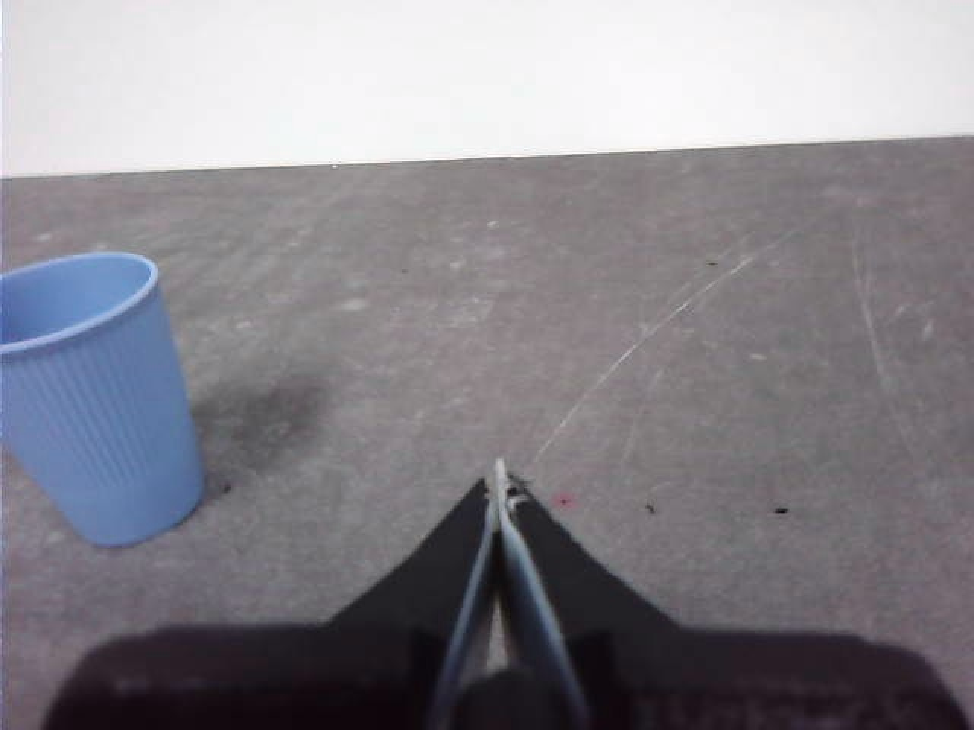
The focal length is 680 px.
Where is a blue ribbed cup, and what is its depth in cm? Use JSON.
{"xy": [96, 422], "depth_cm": 25.6}
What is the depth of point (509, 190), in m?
0.638
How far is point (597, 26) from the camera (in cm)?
63.8
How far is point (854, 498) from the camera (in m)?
0.287
